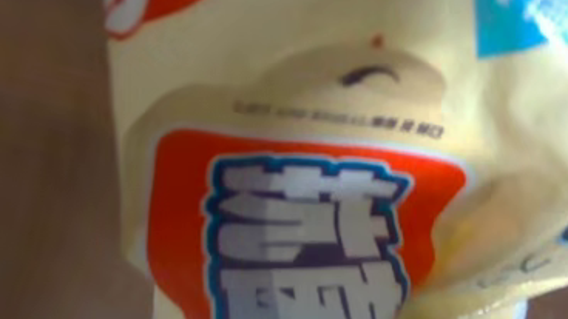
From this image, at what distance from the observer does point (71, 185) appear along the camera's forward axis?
11.76 inches

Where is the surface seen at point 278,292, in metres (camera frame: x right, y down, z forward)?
(-0.001, 0.020, 0.076)

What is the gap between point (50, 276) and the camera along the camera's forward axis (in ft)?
0.935

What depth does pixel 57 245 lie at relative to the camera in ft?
0.949

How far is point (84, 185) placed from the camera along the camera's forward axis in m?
0.297

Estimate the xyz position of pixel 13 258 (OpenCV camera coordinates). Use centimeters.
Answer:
(-15.6, 5.7, 29.1)

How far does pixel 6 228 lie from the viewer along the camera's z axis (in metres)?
0.297

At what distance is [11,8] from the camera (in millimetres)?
343

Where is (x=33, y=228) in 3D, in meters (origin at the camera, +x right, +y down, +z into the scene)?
(-0.146, 0.041, 0.294)

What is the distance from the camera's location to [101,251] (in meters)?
0.284

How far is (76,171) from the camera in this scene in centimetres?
30.1

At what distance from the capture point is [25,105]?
0.319 m
